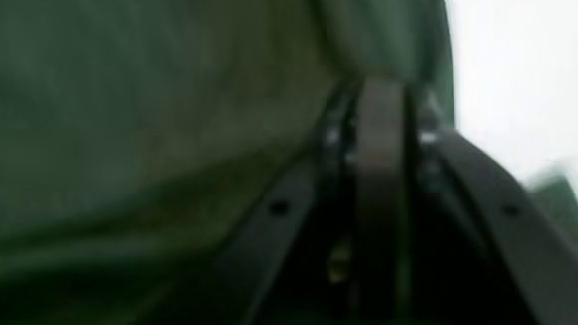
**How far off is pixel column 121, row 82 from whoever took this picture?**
0.143 m

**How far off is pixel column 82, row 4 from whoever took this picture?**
0.141 m

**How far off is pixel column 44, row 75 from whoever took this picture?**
0.143 m

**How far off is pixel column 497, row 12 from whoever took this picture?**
0.153 m

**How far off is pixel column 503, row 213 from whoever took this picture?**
0.078 m

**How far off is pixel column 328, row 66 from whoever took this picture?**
0.139 m

